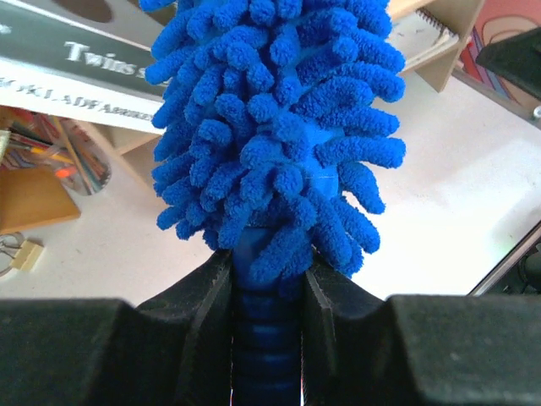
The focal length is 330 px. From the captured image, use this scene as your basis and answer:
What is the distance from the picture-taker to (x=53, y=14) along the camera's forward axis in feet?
0.723

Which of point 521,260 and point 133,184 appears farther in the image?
point 133,184

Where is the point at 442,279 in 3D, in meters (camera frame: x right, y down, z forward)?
(0.270, 0.121, 0.519)

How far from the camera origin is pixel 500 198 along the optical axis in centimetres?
56.3

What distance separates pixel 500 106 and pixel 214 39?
2.351ft

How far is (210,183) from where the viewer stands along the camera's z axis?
0.108m

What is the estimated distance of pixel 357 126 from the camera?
10.5 cm

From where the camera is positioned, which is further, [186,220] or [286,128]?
[186,220]

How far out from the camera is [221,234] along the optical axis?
11.2 centimetres

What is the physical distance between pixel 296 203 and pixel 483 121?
68.0 centimetres

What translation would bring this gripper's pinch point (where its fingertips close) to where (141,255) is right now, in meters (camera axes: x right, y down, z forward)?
(-0.231, 0.076, 0.447)

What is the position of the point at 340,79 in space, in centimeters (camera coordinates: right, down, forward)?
(2.1, -3.8, 10.2)

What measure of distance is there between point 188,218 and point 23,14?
0.197 meters

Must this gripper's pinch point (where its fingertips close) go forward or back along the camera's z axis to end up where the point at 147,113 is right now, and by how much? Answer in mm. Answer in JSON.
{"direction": "forward", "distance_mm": 160}

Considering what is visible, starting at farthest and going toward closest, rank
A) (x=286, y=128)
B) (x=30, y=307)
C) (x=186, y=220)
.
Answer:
(x=186, y=220) → (x=286, y=128) → (x=30, y=307)

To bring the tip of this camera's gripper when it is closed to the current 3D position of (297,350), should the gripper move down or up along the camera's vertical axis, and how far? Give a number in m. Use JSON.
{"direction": "down", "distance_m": 0.032}

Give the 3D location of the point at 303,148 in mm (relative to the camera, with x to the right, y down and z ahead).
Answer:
(10, -17, 104)

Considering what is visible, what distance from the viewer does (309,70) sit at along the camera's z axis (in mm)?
102

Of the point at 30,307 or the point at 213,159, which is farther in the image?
the point at 213,159

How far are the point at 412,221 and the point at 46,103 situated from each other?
0.530m

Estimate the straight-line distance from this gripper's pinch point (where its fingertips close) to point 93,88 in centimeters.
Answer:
21.2

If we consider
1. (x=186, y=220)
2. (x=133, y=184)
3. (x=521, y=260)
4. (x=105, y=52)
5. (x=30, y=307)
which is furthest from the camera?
(x=133, y=184)

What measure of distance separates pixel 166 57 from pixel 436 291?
52.7 cm

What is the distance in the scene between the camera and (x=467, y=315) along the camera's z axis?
3.3cm

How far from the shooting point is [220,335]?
0.291 feet

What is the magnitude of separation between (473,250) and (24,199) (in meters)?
0.789

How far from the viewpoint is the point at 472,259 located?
0.526m
